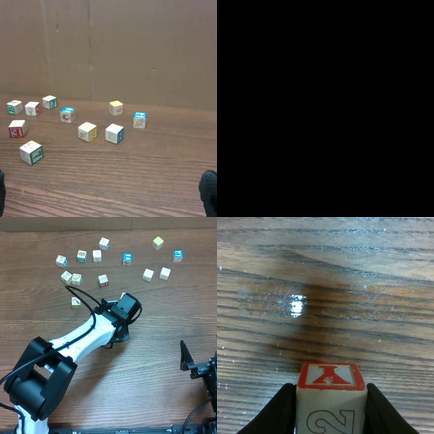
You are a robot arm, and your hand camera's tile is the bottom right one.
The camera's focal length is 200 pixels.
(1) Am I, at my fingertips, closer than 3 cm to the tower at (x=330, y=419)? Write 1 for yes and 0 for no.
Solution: 1
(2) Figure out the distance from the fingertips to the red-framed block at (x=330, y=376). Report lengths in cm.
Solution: 1.4 cm.
